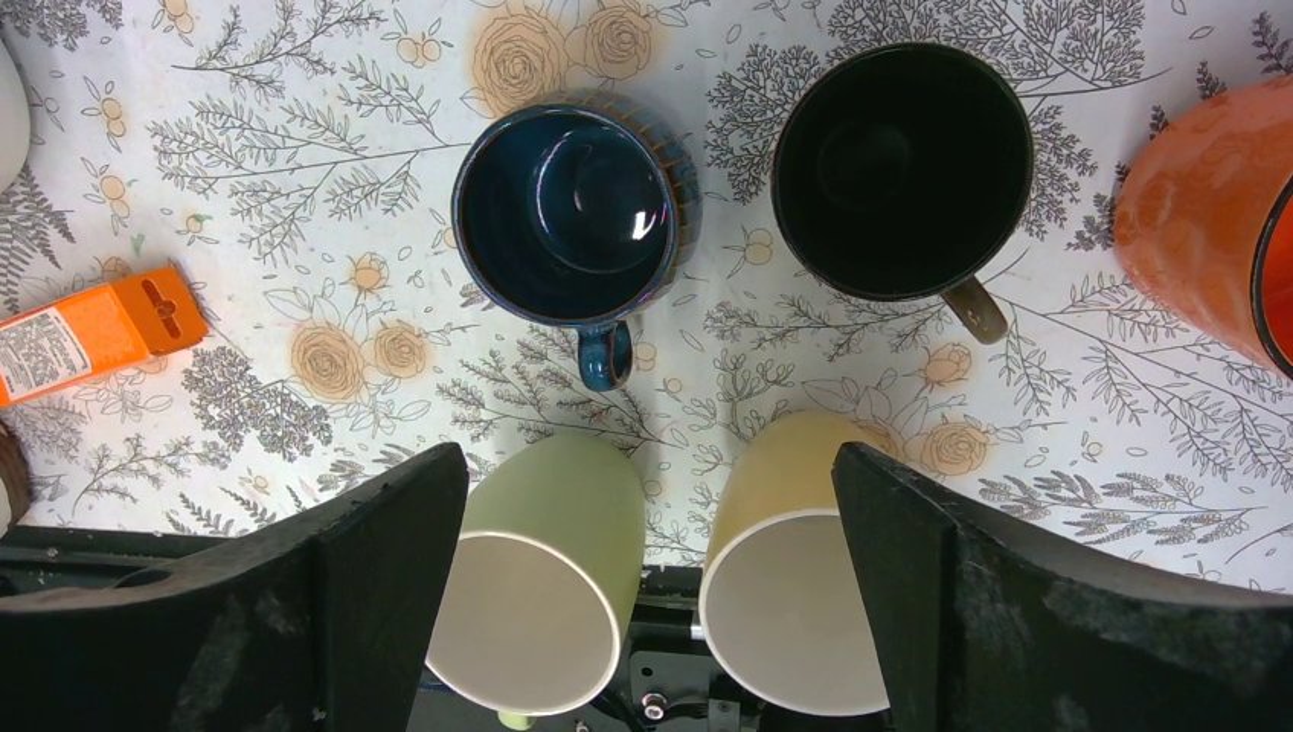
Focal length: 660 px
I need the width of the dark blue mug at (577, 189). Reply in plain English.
To grasp the dark blue mug at (577, 189), the gripper must open about 7.7 cm.
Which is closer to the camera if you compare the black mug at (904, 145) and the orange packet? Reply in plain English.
Of the orange packet and the black mug at (904, 145), the one nearer the lens is the black mug.
